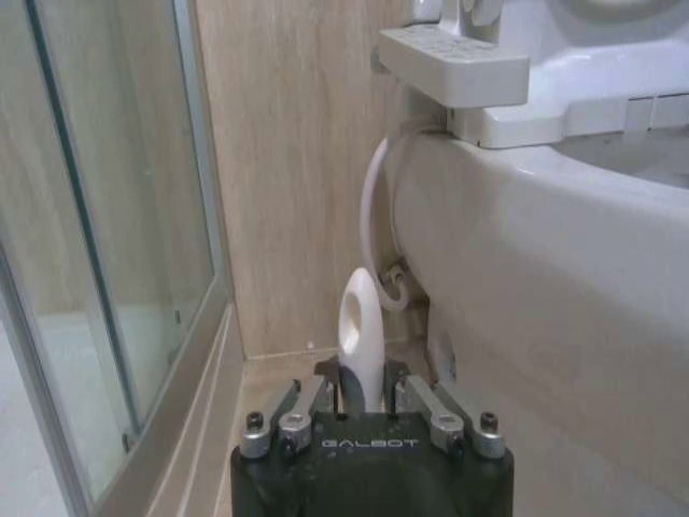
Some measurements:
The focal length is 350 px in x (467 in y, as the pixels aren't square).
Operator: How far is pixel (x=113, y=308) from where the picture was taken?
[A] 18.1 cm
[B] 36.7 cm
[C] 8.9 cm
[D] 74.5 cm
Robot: B
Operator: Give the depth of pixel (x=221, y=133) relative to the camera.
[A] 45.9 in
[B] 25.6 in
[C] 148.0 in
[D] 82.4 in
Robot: B
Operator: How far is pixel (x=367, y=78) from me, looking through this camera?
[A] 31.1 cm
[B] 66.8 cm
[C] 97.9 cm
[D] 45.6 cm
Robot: B
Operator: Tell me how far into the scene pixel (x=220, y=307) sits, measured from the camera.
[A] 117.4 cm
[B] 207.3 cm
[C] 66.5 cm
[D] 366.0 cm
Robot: C
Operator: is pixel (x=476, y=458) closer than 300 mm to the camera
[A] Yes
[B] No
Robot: A
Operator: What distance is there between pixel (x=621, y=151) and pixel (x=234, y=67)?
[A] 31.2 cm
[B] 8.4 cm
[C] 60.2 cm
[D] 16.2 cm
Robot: C
